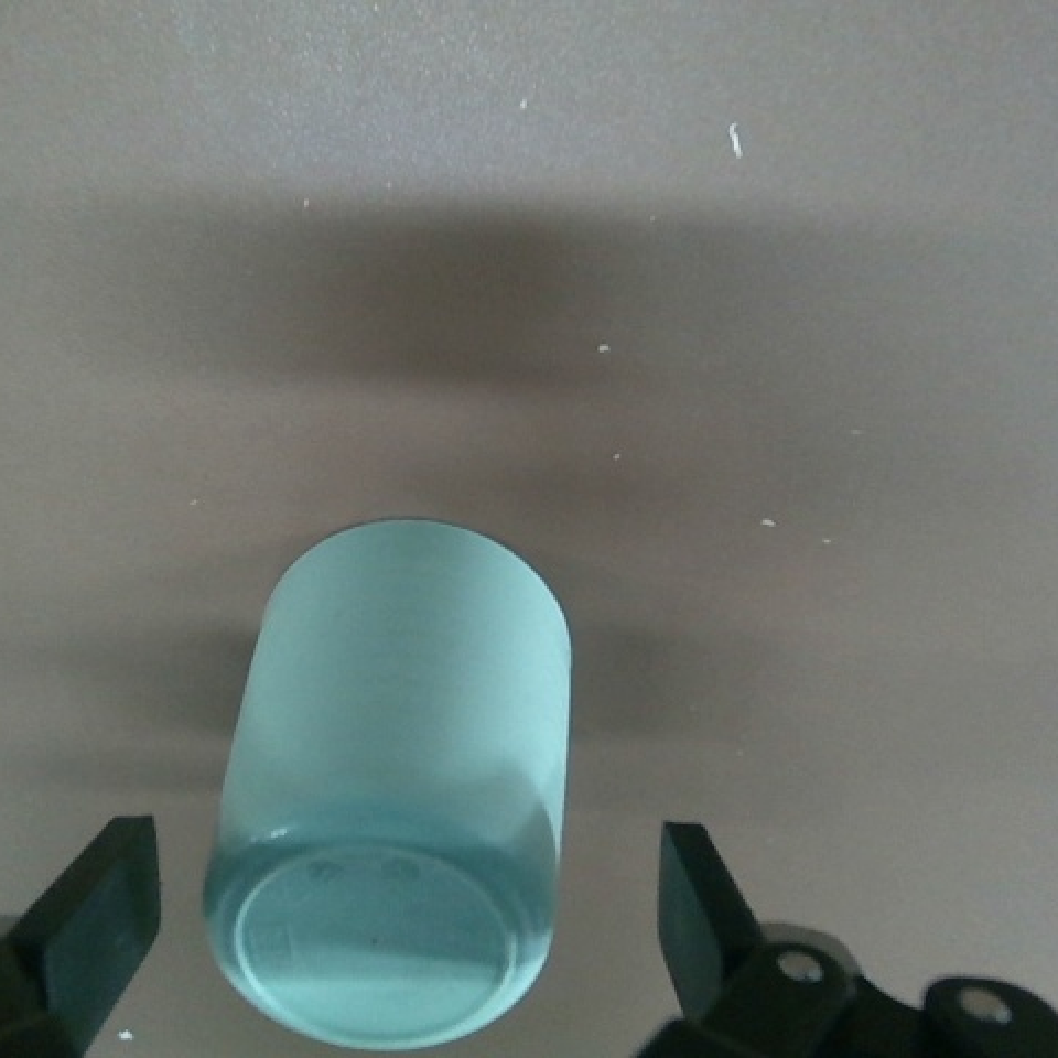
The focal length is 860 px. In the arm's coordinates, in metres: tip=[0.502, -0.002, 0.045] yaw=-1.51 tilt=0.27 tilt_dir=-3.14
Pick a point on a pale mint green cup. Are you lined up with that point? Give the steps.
Pale mint green cup: at (384, 876)
Spot straight below the gripper: (418, 842)
Offset right in the image ≈ -0.003 m
Offset up in the image ≈ 0.023 m, ignoring height (the point only appears below the landing spot because of the viewpoint)
Image right, in the arm's axes = (cos(yaw), sin(yaw)) = (cos(-1.51), sin(-1.51)) = (0.061, -0.998)
Image up, in the arm's axes = (-sin(yaw), cos(yaw)) = (0.998, 0.061)
Move = offset right · image right + offset up · image up = -0.003 · (0.061, -0.998) + 0.023 · (0.998, 0.061) = (0.023, 0.004) m
Target = tip + move = (0.502, -0.002) + (0.023, 0.004) = (0.525, 0.002) m
Distance to move = √(0.023² + 0.004²) = 0.023 m
Lined up (within 0.02 m)? 0.023 ≥ 0.02, so no
